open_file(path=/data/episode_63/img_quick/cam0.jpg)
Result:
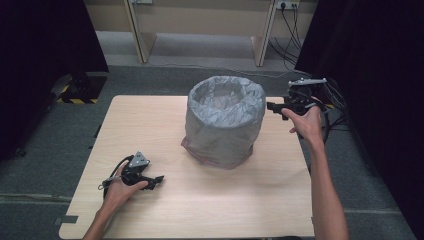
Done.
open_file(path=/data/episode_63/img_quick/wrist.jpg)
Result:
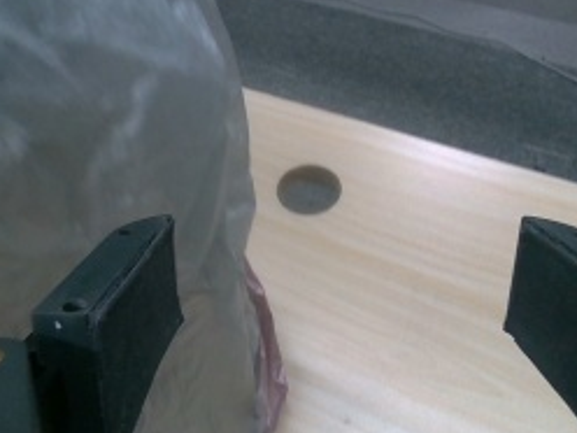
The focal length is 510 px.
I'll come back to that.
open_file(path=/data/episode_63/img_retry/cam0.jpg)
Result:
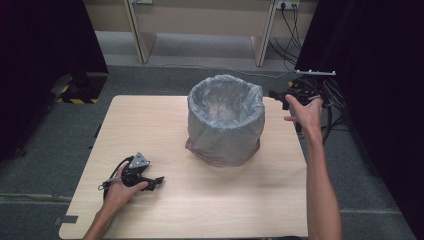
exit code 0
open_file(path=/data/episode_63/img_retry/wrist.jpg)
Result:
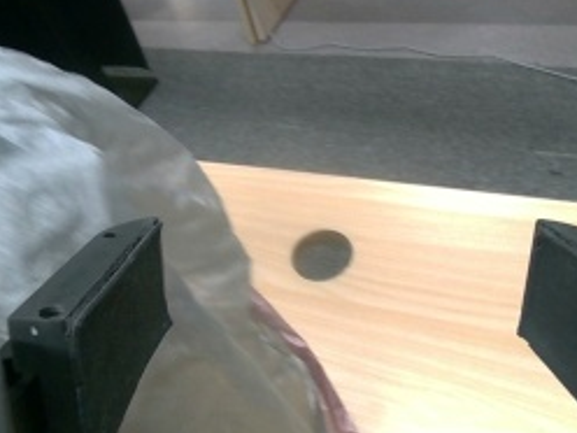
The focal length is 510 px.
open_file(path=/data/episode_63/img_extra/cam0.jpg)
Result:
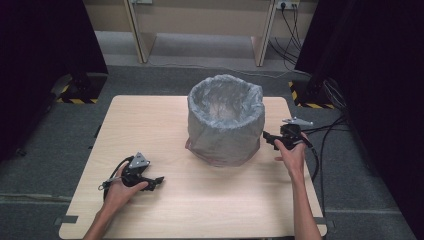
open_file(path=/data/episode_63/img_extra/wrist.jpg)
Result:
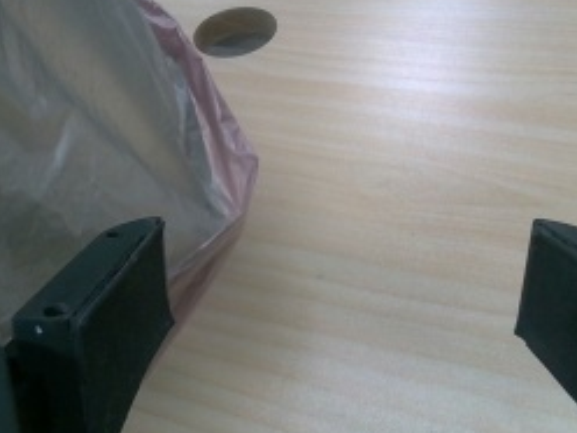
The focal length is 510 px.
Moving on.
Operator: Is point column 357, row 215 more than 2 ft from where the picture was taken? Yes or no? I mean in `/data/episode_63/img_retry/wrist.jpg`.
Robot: No.
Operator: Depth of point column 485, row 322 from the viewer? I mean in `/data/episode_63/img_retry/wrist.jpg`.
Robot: Roughly 1.1 ft.
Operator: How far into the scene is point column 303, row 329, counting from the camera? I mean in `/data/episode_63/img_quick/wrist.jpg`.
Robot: Roughly 1.1 ft.
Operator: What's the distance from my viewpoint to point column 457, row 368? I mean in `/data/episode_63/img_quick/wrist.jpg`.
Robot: Roughly 1.0 ft.
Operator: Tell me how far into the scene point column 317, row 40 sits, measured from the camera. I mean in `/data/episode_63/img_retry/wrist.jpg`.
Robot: Roughly 5.8 ft.
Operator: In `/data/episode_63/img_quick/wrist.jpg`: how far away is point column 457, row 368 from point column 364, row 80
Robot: Roughly 4.0 ft.
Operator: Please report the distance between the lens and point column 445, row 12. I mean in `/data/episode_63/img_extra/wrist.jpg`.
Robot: Roughly 0.9 ft.
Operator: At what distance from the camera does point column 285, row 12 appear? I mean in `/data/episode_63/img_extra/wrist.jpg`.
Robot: Roughly 1.0 ft.
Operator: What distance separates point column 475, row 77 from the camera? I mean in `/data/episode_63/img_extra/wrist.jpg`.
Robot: Roughly 0.8 ft.
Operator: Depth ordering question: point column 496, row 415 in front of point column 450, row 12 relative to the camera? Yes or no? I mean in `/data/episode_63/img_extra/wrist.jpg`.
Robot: Yes.
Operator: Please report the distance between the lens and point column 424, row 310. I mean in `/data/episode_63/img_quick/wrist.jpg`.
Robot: Roughly 1.1 ft.
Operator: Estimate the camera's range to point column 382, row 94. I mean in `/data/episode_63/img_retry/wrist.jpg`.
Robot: Roughly 5.0 ft.
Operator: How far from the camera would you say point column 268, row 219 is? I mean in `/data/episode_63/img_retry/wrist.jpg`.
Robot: Roughly 1.5 ft.
